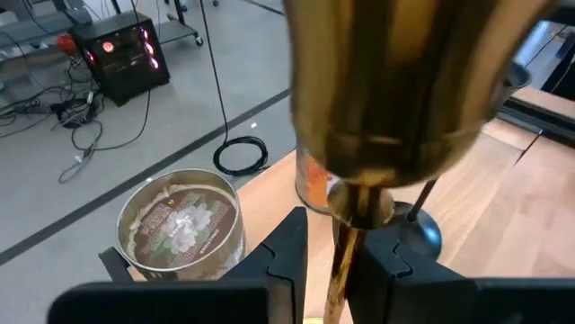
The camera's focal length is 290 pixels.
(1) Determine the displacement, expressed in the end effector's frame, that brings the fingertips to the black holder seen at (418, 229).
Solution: right 9.8 centimetres, down 7.9 centimetres, forward 11.6 centimetres
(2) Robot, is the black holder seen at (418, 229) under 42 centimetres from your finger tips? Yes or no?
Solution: yes
